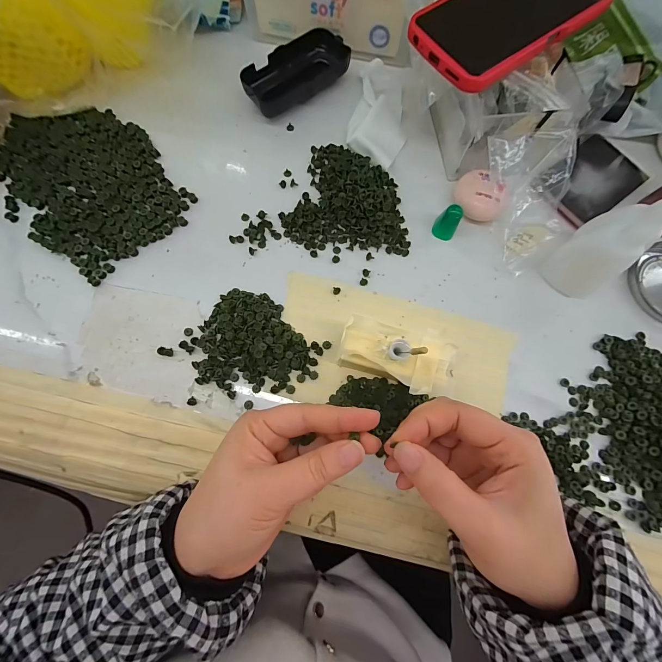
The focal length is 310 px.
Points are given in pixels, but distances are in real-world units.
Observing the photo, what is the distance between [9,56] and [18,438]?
325mm

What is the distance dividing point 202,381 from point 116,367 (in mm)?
74

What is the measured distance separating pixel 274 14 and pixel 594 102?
0.318 metres

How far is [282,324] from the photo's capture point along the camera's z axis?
264mm

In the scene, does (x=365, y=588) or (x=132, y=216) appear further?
(x=365, y=588)

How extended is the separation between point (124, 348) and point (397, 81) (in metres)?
0.374

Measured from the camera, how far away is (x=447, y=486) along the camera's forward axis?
6.19 inches

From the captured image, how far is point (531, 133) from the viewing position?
25.6cm

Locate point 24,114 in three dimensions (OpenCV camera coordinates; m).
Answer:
(-0.294, -0.208, 0.300)

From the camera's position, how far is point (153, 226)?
0.280 m

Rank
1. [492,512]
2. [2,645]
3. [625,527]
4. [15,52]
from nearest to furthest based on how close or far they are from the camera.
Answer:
[492,512] → [2,645] → [625,527] → [15,52]

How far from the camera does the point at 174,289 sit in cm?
27.4

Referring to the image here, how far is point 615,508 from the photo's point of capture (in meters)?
0.237

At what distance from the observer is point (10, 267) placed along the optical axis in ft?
0.892

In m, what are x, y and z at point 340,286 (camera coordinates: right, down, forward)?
(0.008, -0.039, 0.277)

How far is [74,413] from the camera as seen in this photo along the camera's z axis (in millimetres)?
238

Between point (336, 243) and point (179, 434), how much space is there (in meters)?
0.207

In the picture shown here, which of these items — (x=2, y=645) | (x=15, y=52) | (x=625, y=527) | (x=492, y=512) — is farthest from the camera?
(x=15, y=52)

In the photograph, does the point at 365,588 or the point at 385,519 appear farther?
the point at 365,588

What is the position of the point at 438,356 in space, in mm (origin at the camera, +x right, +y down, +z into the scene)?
(80, 19, 231)

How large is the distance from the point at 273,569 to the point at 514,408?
276mm

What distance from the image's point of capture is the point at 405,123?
0.321 meters

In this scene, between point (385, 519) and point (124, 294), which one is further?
point (124, 294)
